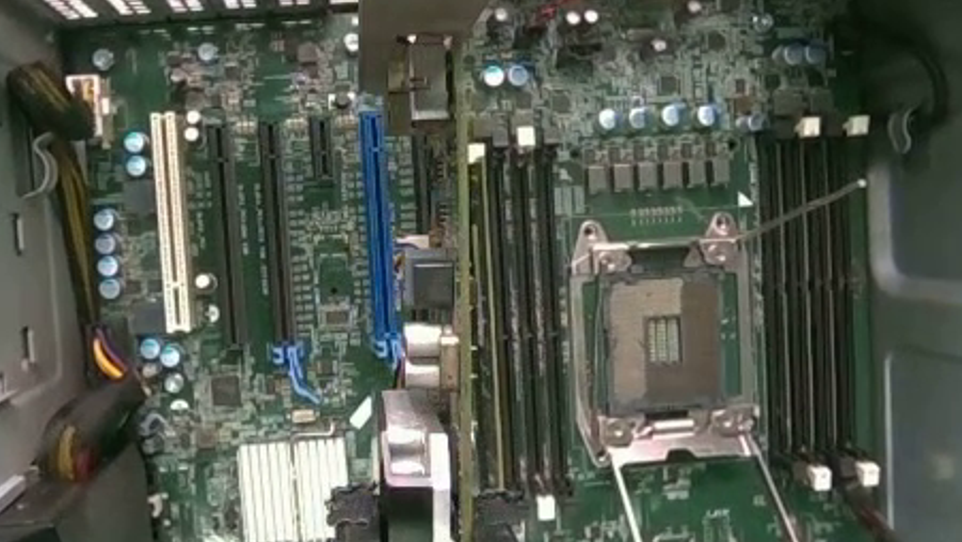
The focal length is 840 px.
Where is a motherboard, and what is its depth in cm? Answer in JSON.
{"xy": [653, 122], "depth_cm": 34.6}
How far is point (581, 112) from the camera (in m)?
0.34
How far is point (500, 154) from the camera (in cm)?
33.8
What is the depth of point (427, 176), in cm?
34.0
